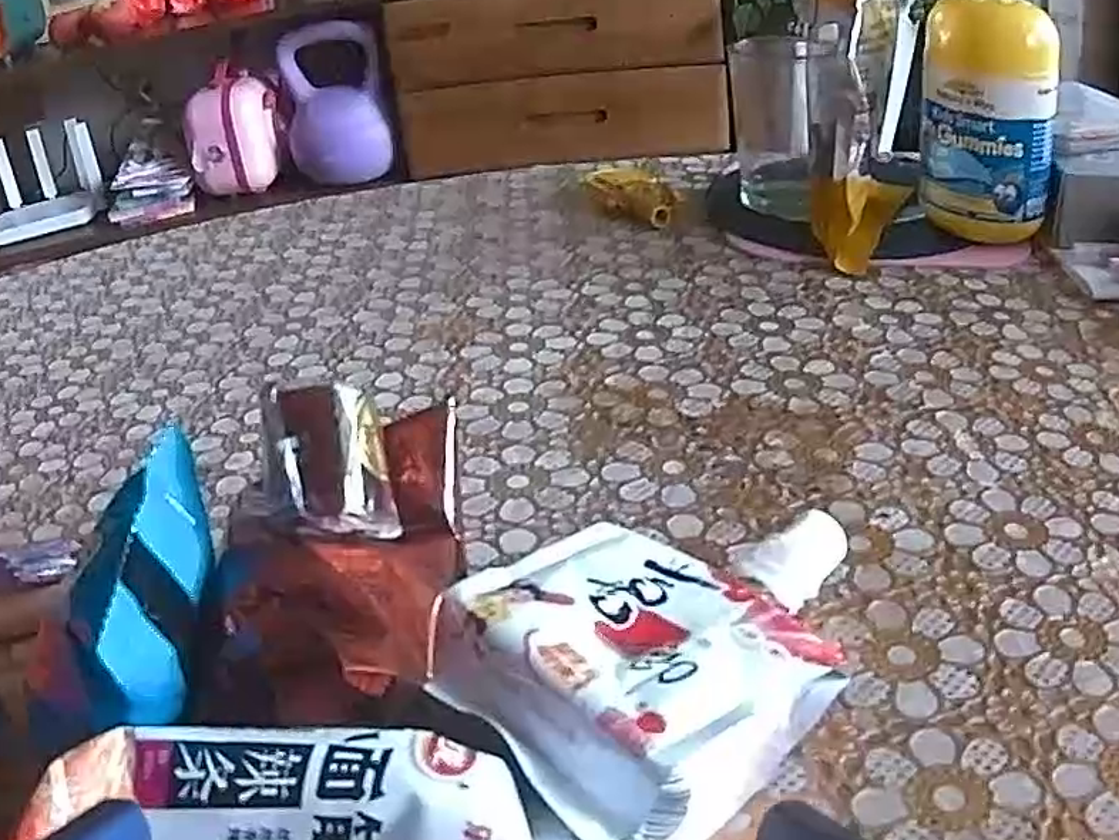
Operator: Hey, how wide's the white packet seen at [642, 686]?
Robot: 2.9 inches
